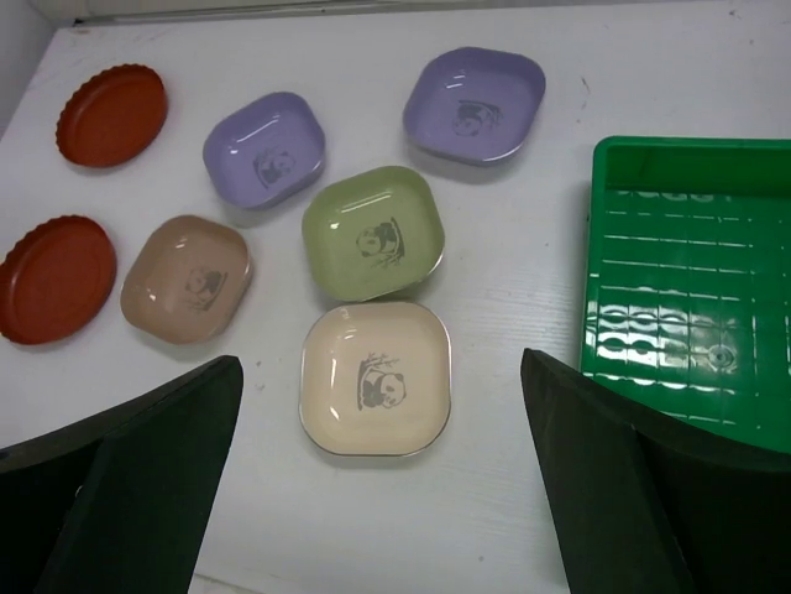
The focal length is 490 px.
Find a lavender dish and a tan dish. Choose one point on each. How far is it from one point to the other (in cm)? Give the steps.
Lavender dish: at (476, 98), depth ~ 56.7 cm
Tan dish: at (188, 279), depth ~ 57.1 cm
Gap across the image ~ 39.7 cm
Depth gap = 57.1 - 56.7 = 0.4 cm
Total distance = sqrt(gap across the image**2 + depth gap**2) = sqrt(39.7**2 + 0.4**2) = 39.7 cm
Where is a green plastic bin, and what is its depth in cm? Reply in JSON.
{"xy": [687, 290], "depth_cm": 44.7}
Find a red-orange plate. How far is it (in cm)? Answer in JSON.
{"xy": [58, 271], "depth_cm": 61.7}
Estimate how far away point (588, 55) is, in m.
0.559
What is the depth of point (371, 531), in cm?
43.9
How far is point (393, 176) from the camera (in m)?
0.528
